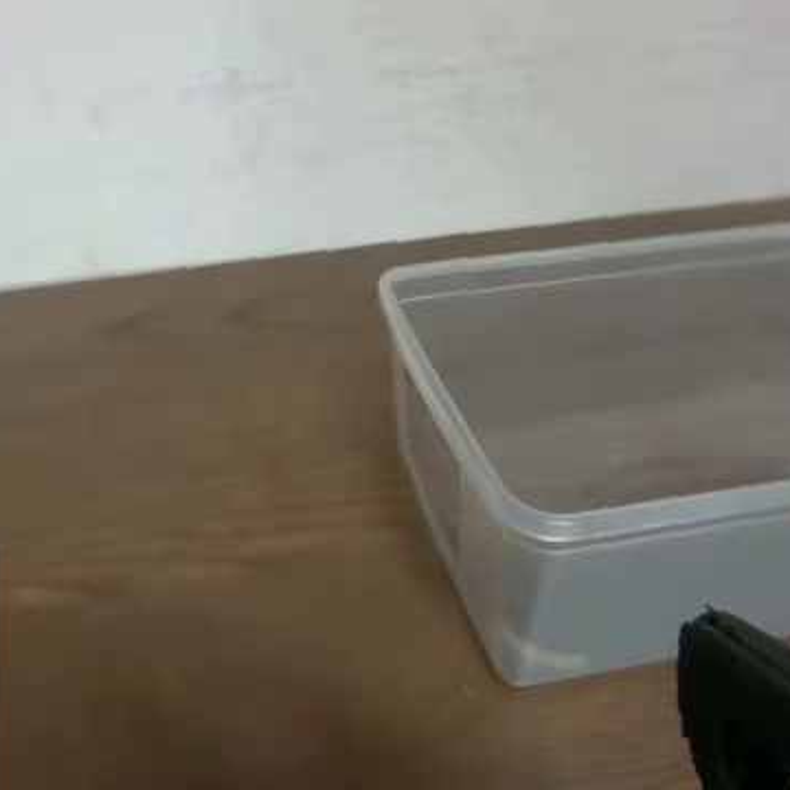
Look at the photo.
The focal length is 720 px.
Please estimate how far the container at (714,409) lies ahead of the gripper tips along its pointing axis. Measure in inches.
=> 11.7 inches.
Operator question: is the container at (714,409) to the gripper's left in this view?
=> No.
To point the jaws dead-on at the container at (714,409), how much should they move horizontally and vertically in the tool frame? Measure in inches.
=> Right by 8.7 inches, then down by 4.6 inches.
